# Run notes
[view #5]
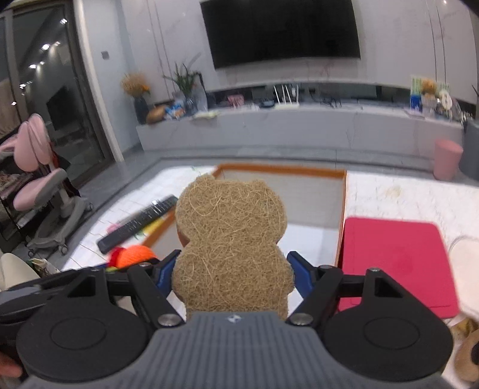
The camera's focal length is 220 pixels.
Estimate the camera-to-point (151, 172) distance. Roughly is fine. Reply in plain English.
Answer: 6 ft, roughly.
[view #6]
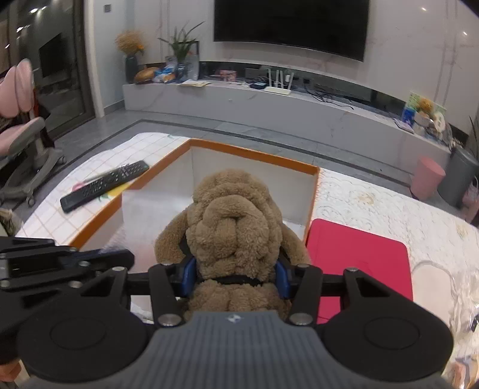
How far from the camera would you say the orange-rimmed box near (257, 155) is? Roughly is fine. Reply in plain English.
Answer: Maybe 1 ft.
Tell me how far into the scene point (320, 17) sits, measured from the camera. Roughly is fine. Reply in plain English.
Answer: Its depth is about 4 ft.
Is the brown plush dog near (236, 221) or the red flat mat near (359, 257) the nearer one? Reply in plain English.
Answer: The brown plush dog.
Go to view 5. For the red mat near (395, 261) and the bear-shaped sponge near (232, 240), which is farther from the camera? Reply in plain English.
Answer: Looks like the red mat.
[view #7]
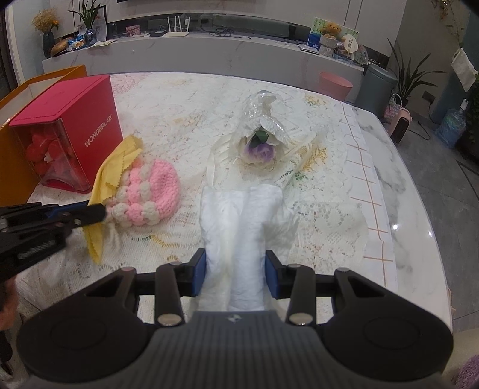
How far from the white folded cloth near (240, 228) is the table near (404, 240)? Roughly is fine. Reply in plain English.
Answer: About 1 ft.
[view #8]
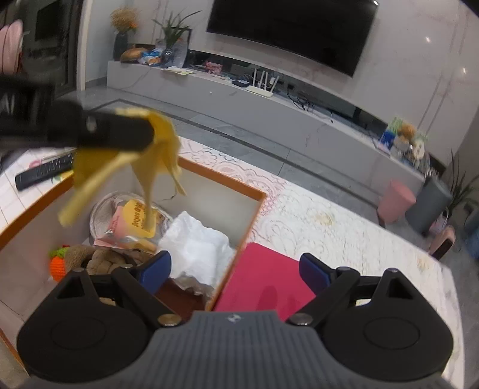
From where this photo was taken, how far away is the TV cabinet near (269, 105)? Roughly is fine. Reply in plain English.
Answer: Its depth is about 5 ft.
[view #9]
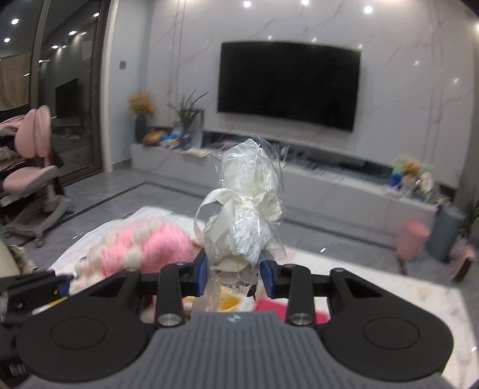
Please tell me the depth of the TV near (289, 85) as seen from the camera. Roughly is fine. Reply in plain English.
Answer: 5 ft.
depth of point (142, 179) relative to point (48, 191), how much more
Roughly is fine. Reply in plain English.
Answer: Point (142, 179) sits 3 ft further back.
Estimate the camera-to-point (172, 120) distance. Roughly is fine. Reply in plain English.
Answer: Somewhere near 7 ft.
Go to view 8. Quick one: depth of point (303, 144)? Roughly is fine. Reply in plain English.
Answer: It's 5 ft away.
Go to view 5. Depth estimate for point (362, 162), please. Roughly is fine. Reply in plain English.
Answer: Its depth is about 4 ft.
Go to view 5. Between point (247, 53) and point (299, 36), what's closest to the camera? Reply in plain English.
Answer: point (299, 36)
